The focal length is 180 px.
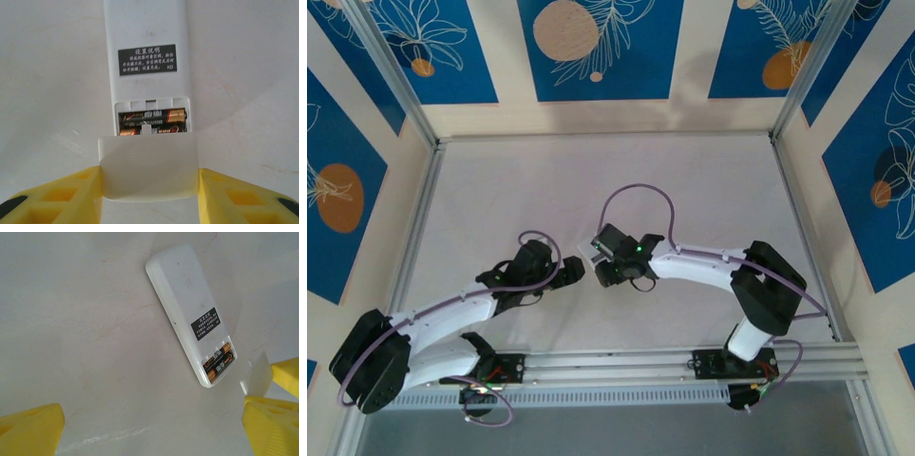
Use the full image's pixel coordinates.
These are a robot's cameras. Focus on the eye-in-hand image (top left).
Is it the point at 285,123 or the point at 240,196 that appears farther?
the point at 285,123

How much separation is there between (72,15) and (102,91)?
6.3cm

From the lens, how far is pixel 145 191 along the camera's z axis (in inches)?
3.59

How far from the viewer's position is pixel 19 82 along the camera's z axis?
0.483ft

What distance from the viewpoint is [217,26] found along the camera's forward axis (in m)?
0.129

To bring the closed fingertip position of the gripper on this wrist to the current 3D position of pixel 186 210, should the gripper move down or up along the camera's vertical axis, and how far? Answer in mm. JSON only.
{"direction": "down", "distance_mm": 38}

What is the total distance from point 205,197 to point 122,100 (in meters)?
0.074

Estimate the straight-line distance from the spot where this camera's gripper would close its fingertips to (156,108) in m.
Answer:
0.044

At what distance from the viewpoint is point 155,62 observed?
0.384 feet

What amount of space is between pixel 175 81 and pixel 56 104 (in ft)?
0.314

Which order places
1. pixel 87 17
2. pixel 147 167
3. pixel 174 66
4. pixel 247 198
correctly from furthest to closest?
pixel 87 17
pixel 174 66
pixel 147 167
pixel 247 198

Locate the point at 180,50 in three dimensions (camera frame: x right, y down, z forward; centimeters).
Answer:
(2.0, -3.9, 11.5)

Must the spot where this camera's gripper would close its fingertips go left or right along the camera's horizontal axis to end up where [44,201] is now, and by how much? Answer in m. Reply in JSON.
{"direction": "left", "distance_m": 0.038}

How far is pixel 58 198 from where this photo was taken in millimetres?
71

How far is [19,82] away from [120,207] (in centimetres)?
13.0

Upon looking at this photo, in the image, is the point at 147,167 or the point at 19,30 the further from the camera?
the point at 19,30

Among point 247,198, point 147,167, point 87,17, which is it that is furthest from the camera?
point 87,17

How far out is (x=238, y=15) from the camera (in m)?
0.128

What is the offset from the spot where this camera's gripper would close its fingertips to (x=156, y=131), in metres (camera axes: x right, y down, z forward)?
(0.004, -0.021, 0.027)

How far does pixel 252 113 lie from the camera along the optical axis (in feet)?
0.429

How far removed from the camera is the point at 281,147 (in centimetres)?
13.0

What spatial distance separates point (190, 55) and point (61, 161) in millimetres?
130

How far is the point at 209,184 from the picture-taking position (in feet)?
0.242

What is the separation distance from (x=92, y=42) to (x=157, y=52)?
56 millimetres

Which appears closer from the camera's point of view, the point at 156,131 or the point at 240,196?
the point at 240,196

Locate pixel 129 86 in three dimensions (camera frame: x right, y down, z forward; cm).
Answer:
(-1.3, -1.7, 12.0)

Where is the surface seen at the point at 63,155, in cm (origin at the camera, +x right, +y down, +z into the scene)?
(-6.9, 3.5, 14.7)
